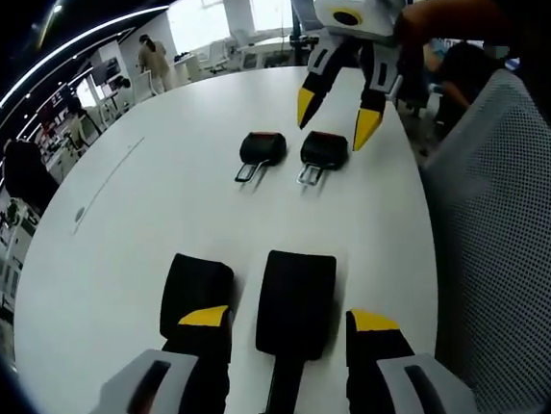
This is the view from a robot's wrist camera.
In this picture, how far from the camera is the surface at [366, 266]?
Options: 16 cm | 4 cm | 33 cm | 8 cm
16 cm
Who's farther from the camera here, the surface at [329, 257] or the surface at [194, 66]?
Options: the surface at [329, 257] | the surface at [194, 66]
the surface at [194, 66]
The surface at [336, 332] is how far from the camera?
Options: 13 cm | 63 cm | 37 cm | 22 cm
13 cm
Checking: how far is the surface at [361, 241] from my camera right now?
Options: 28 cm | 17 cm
17 cm
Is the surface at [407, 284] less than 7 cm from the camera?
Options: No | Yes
No
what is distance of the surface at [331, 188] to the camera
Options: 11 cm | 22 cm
22 cm
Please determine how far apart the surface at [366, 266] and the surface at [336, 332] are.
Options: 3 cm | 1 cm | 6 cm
6 cm
